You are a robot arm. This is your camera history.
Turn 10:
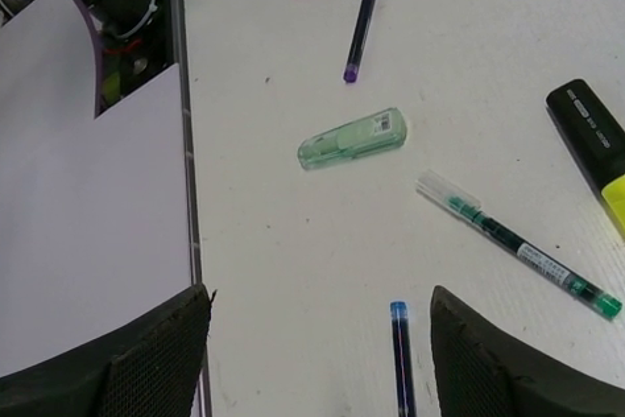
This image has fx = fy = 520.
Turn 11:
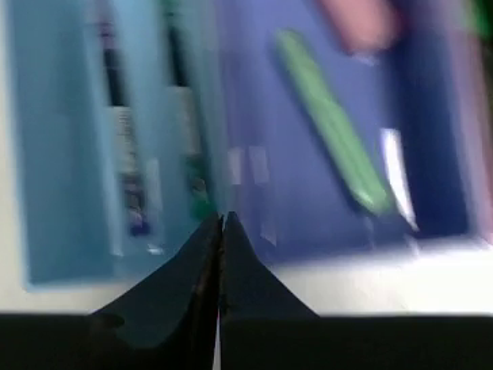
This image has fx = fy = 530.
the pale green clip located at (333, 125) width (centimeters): 1.4
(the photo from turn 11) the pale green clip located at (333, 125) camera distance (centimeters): 20.9
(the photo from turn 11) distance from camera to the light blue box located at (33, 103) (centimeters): 19.2
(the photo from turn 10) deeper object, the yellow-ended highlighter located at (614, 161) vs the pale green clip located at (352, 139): pale green clip
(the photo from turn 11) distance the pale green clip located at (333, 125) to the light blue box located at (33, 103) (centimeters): 11.3
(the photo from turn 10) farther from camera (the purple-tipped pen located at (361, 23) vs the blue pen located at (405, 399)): purple-tipped pen
